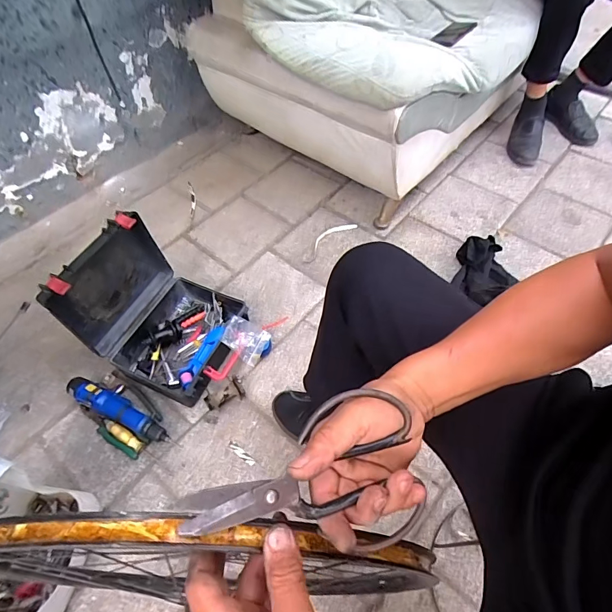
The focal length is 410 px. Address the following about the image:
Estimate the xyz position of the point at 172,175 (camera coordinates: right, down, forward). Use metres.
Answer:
(-0.459, -0.449, 1.399)

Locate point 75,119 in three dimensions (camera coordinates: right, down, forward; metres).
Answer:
(-0.660, -0.535, 1.167)

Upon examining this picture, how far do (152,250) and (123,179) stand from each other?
0.499 meters

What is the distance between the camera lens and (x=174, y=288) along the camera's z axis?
1059 mm

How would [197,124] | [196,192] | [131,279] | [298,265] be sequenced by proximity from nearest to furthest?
1. [131,279]
2. [298,265]
3. [196,192]
4. [197,124]

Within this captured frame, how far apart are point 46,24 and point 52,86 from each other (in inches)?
5.63

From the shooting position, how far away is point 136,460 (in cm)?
87.9

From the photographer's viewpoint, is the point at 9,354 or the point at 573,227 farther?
the point at 573,227

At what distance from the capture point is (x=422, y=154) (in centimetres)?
113.7

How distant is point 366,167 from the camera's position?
44.57 inches

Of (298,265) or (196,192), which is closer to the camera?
(298,265)

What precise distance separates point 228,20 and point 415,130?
61.5cm

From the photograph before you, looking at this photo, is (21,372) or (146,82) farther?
(146,82)

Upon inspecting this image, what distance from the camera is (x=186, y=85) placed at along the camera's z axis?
53.11 inches

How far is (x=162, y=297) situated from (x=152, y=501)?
47.1 centimetres

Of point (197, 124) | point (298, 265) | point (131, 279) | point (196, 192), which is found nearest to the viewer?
point (131, 279)

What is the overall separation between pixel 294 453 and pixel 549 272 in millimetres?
666

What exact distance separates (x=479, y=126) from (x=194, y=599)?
1.560 m

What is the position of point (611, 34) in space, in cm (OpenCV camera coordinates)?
(91.5, -81.2, 121.7)

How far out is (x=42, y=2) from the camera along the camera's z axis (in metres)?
0.954

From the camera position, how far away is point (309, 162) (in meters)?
1.371

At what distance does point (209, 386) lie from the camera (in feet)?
3.130

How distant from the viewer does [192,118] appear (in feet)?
4.721
